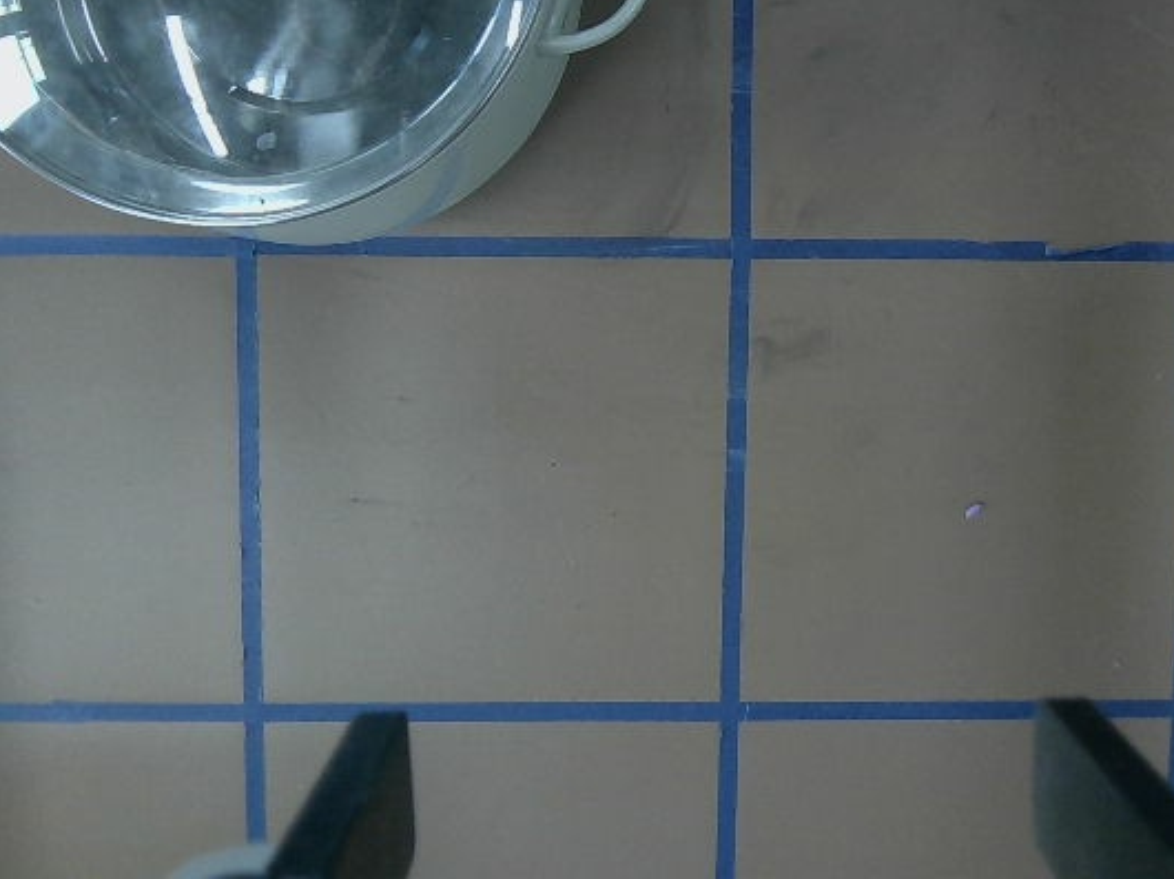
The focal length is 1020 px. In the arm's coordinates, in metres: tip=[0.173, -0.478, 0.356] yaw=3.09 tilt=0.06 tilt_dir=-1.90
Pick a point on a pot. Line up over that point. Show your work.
Pot: pixel (271, 27)
Where the gripper would land: (653, 440)
Gap right in the picture ≈ -0.145 m
Gap up in the picture ≈ 0.174 m
Picture right, in the arm's axes = (cos(yaw), sin(yaw)) = (cos(3.09), sin(3.09)) = (-0.999, 0.052)
Picture up, in the arm's axes = (-sin(yaw), cos(yaw)) = (-0.052, -0.999)
Move = gap right * picture right + gap up * picture up = -0.145 * (-0.999, 0.052) + 0.174 * (-0.052, -0.999) = (0.136, -0.181) m
New position = tip + move = (0.173, -0.478) + (0.136, -0.181) = (0.309, -0.659) m
Length of the move = sqrt(0.136^2 + (-0.181)^2) = 0.226 m
Already lined up (within 0.02 m)? 0.226 >= 0.02, so no
